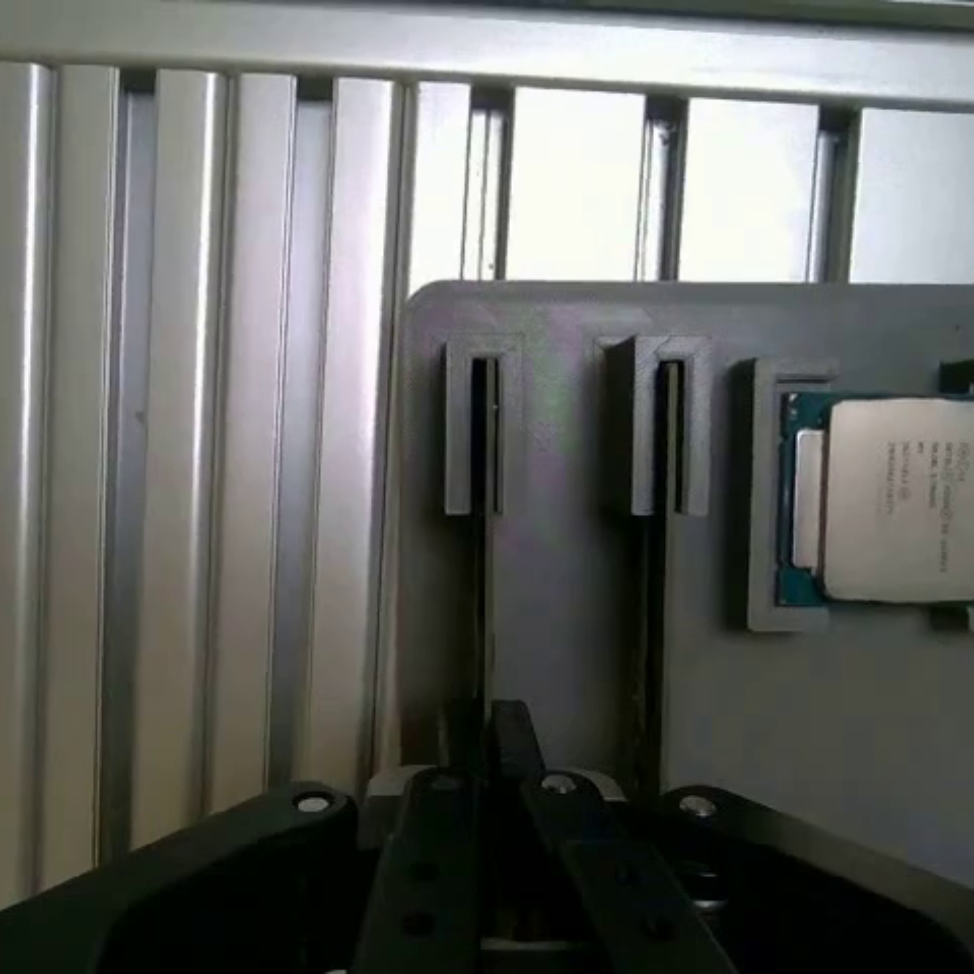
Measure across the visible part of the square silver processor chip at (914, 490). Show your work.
Real size ~ 4.2 cm
Endpoints: (909, 601), (919, 398)
Size in the image = sqrt((919 - 909)**2 + (601 - 398)**2) = 203 px
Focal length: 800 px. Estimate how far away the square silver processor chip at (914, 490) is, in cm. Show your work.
Depth = focal length * real size / size in the image = 800 * 4.2 / 203 = 16.6 cm
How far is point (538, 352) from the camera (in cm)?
17.5
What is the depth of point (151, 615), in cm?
18.5
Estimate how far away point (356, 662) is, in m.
0.185
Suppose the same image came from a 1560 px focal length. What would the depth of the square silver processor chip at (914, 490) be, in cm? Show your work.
Depth = focal length * real size / size in the image = 1560 * 4.2 / 203 = 32.3 cm
